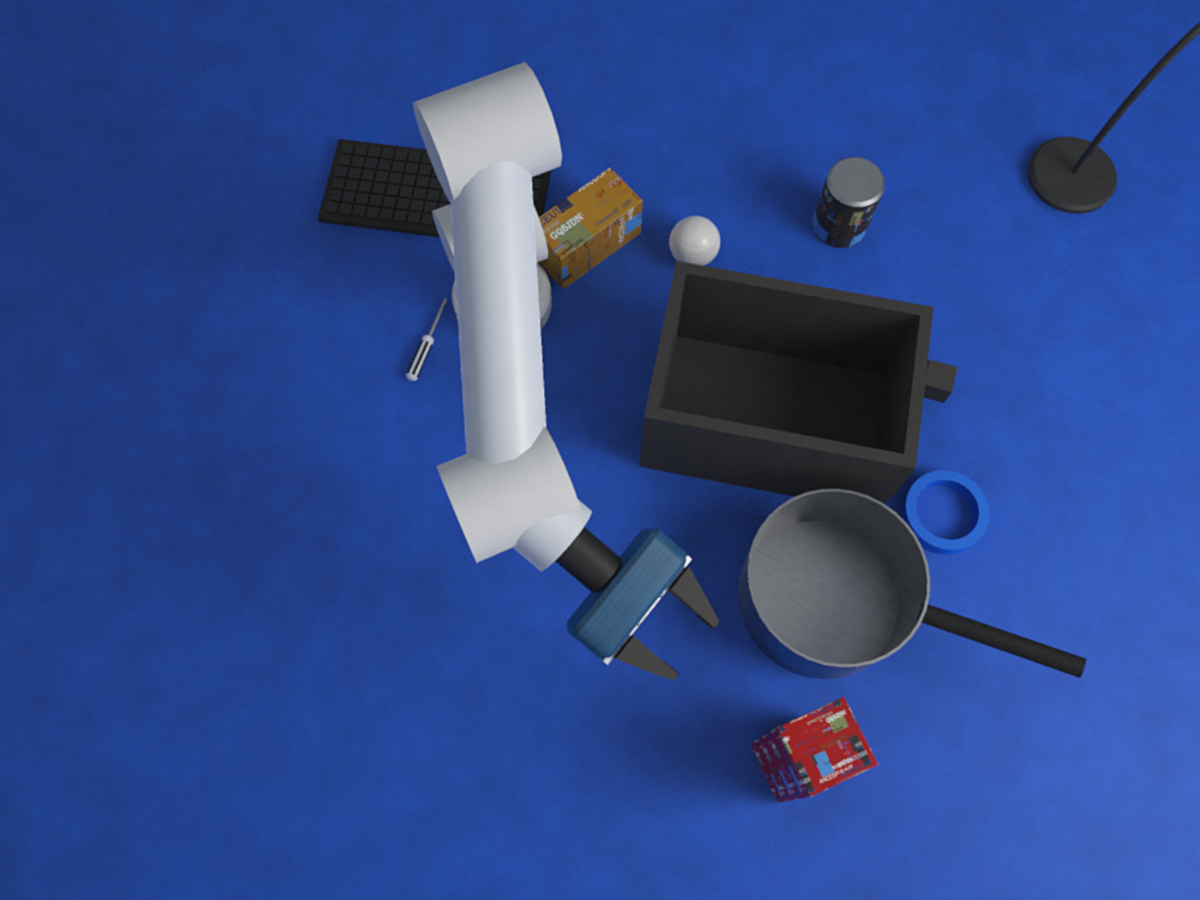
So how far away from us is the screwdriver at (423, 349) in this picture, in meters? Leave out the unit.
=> 1.38
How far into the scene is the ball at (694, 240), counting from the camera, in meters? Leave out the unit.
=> 1.38
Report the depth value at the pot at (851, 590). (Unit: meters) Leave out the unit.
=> 1.28
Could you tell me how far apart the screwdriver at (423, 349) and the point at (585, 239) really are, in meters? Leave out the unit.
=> 0.25
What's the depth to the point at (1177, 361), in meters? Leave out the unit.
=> 1.39
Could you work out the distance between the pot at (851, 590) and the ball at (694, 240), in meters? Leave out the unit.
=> 0.48
